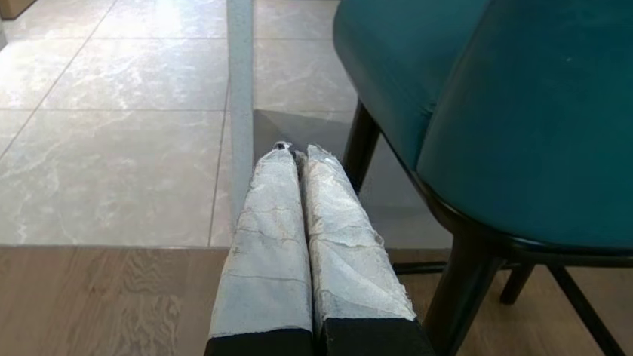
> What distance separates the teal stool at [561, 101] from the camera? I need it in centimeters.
Roughly 29.0 centimeters.
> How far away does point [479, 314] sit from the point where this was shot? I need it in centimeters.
Roughly 103.4 centimeters.
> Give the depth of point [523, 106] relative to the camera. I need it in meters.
Roughly 0.302 meters.
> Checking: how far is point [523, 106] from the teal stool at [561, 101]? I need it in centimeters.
Roughly 1.9 centimeters.
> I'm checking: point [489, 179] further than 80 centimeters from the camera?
Nope.
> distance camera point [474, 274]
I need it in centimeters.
Roughly 42.6 centimeters.
